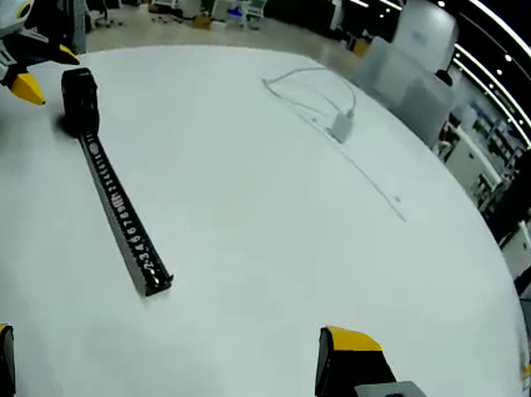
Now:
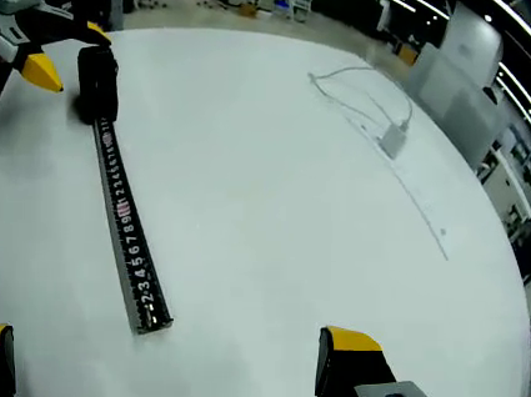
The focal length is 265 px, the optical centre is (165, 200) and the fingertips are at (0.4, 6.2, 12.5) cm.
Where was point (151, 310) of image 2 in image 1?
[153, 274]
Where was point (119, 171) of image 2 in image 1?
[109, 172]
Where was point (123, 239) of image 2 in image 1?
[122, 225]
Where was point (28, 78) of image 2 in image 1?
[17, 94]
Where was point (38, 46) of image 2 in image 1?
[24, 67]
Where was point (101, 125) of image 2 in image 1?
[87, 137]
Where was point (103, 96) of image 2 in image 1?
[87, 113]
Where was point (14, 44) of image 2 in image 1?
[5, 65]
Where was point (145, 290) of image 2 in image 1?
[146, 260]
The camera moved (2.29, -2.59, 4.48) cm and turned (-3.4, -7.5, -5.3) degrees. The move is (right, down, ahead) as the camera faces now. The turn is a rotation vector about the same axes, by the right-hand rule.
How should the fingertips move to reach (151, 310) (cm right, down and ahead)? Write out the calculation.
In image 1: (153, 274)
Lens distortion: too large to triangulate
Depth ~ 16.5 cm
Right of the camera ~ -0.9 cm
Down from the camera ~ 7.3 cm
From the fingertips = (right, down, depth) - fingertips = (-0.9, 7.3, 16.5) - (0.4, 6.2, 12.5) = (-1.3, 1.1, 4.0) cm
Between the fingers? no
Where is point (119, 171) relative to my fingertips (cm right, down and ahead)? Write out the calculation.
In image 1: (109, 172)
Lens distortion: small
With the camera's turn undone = (109, 172) rotated by (3.4, 7.5, 5.3) degrees = (148, 153)
Disparity in x = 148 - 119 = 29 px
Pixels from centre = 148 - 165 = -17 px
Depth = (focal length * move right - pixels from centre * move ahead) / disparity = (265 * 2.29 - (-17) * 4.48) / 29 = (606.85 - (-76.16)) / 29 = 683.01 / 29 = 23.6 cm
Right of the camera = (x - centre x) * depth / focal length = (119 - 165) * 23.6 / 265 = -4.1 cm
Down from the camera = (y - centre y) * depth / focal length = (171 - 200) * 23.6 / 265 = -2.6 cm
From the fingertips = (right, down, depth) - fingertips = (-4.1, -2.6, 23.6) - (0.4, 6.2, 12.5) = (-4.5, -8.8, 11.1) cm
Between the fingers? no
